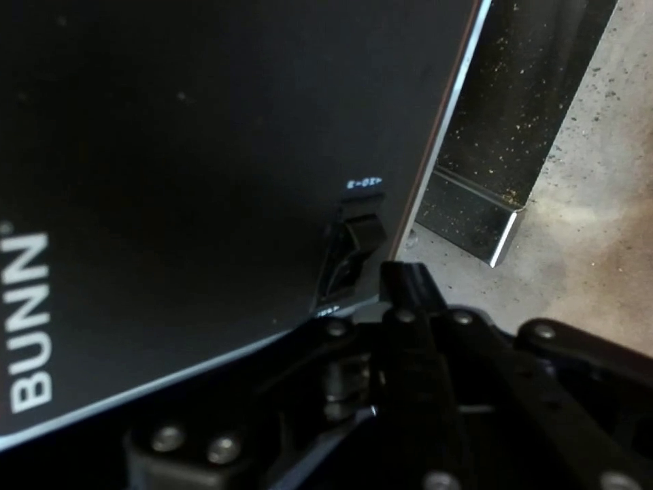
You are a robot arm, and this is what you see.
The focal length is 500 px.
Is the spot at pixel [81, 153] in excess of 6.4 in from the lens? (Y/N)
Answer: N.
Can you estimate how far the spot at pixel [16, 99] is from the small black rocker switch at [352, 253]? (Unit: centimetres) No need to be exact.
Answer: 10 cm.
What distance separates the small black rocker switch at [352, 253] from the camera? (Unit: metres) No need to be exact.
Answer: 0.16 m.
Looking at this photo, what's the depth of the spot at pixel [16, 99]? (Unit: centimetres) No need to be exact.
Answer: 8 cm.
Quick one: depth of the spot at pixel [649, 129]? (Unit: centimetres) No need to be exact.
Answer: 24 cm.
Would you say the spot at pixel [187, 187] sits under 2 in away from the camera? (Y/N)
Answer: N.
